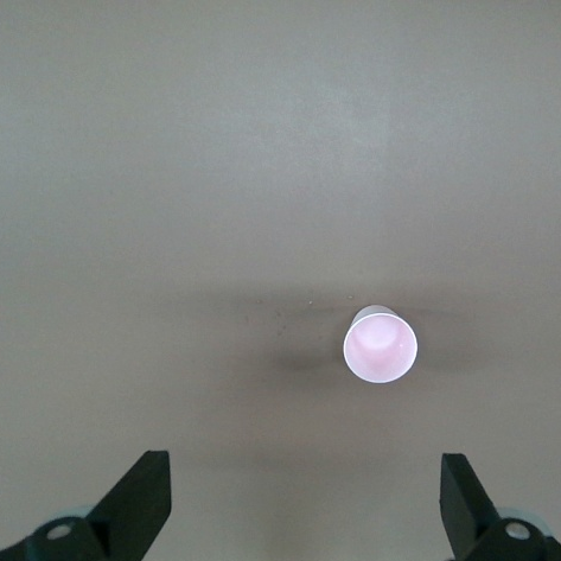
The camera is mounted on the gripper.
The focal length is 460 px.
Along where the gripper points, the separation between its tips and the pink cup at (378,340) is 39.4 centimetres.
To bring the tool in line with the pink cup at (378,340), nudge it right.
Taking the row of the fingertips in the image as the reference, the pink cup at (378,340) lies above it.
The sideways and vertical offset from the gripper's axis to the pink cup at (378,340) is 6.0 centimetres to the right and 3.5 centimetres down.
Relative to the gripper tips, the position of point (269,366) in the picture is higher.
